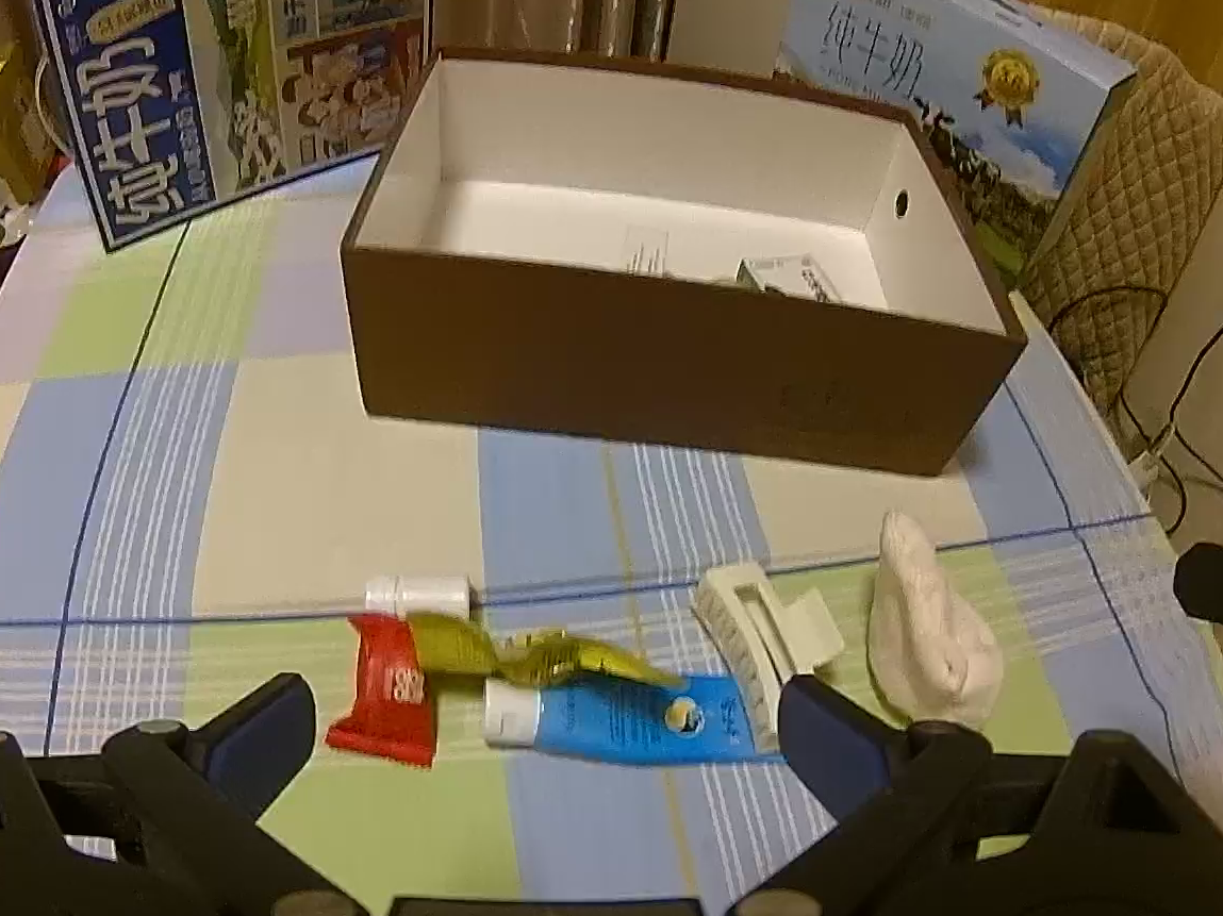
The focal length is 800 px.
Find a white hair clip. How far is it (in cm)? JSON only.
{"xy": [765, 631], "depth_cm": 35.6}
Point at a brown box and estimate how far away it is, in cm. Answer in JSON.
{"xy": [674, 371], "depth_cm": 38.9}
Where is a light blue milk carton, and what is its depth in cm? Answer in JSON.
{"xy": [951, 71], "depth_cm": 48.8}
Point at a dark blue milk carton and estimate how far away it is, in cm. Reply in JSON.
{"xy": [238, 39], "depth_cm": 44.5}
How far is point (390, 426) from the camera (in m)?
0.44
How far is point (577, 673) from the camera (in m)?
0.34
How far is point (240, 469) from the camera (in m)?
0.41
